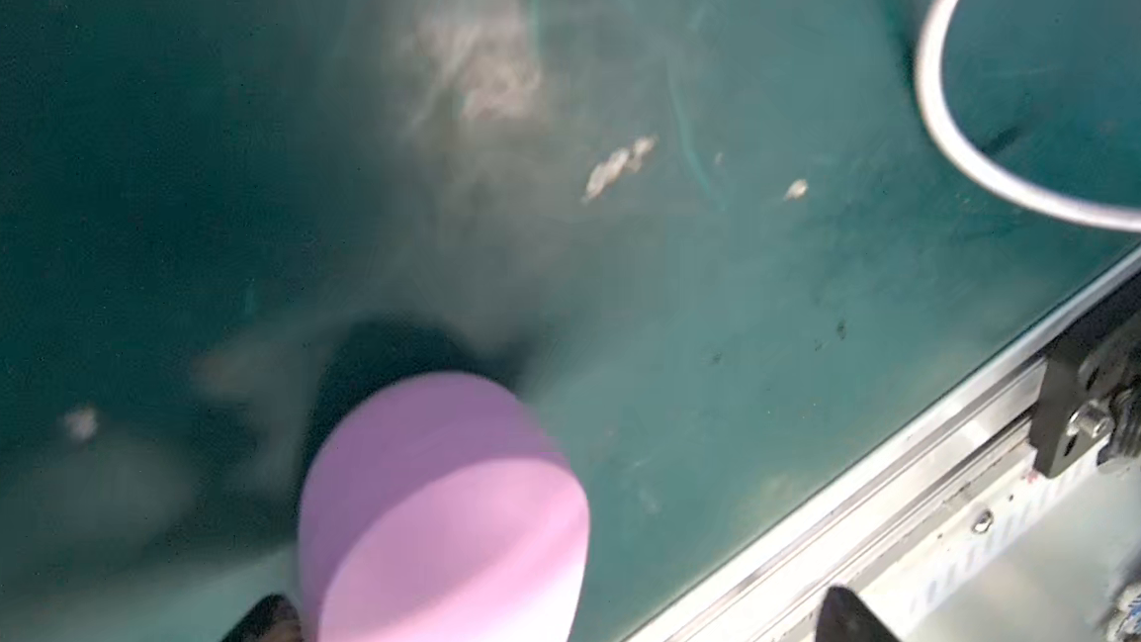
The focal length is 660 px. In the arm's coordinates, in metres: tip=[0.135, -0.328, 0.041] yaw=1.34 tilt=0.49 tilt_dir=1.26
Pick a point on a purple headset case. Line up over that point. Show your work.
Purple headset case: pixel (438, 569)
Where the gripper would land: (549, 587)
Gap right in the picture ≈ -0.016 m
Gap up in the picture ≈ 0.012 m
Picture right, in the arm's axes = (cos(yaw), sin(yaw)) = (cos(1.34), sin(1.34)) = (0.229, 0.973)
Picture up, in the arm's axes = (-sin(yaw), cos(yaw)) = (-0.973, 0.229)
Move = gap right × picture right + gap up × picture up = -0.016 × (0.229, 0.973) + 0.012 × (-0.973, 0.229) = (-0.015, -0.013) m
Goal = tip + move = (0.135, -0.328) + (-0.015, -0.013) = (0.120, -0.341) m
Distance to move = √((-0.015)² + (-0.013)²) = 0.01985 m
Lined up before the move (within 0.02 m)? 0.01985 < 0.02, so yes
